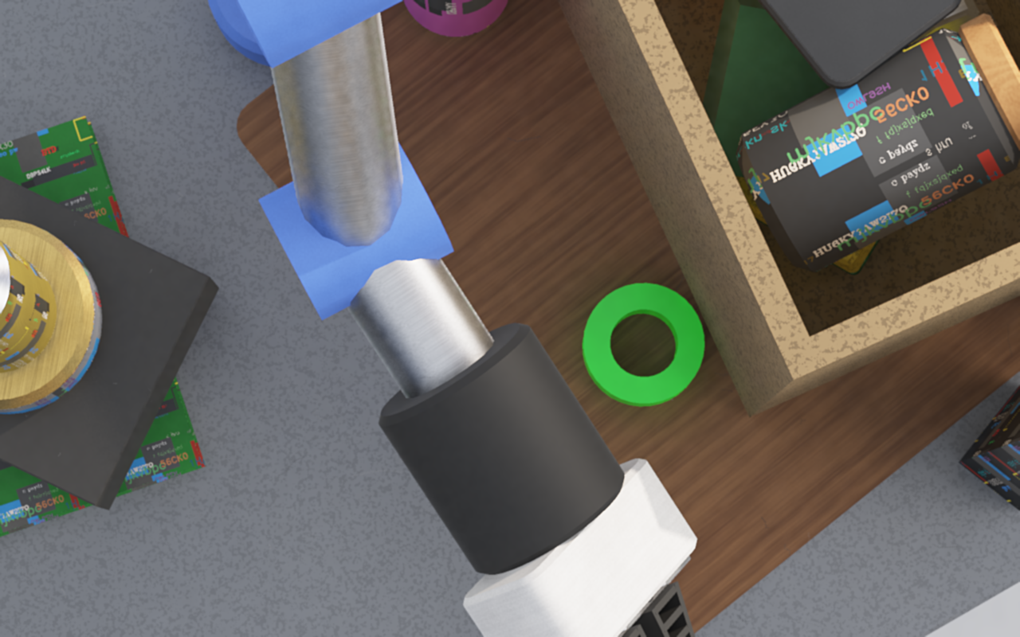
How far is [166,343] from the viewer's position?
136.2 cm

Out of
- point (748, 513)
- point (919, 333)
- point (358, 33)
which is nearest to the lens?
point (358, 33)

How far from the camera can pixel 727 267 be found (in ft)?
4.11

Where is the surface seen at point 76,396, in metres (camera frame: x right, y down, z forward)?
(-0.196, 0.036, 1.360)

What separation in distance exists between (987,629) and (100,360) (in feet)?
3.20

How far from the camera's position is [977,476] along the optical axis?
55.87 inches

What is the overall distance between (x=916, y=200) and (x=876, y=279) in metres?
0.16

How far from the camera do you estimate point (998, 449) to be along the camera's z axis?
1310 mm

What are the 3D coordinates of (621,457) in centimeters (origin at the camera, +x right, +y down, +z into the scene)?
(5.3, 6.6, 142.2)

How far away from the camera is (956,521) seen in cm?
142.1

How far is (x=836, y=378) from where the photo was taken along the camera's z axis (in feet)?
4.68

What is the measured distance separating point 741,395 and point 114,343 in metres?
0.29

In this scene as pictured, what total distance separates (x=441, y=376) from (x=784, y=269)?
11.16 inches

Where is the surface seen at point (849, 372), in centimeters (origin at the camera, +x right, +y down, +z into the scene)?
(16.0, 2.5, 142.0)

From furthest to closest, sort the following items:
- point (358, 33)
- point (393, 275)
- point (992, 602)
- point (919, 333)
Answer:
1. point (992, 602)
2. point (919, 333)
3. point (393, 275)
4. point (358, 33)

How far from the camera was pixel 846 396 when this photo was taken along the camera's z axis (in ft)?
4.68

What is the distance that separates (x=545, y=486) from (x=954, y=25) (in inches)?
12.54

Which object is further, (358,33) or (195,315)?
(195,315)

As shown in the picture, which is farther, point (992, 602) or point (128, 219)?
point (992, 602)

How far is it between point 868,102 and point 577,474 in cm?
20.7

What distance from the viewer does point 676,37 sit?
1.44m

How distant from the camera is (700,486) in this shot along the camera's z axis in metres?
1.42

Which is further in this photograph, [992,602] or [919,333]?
[992,602]
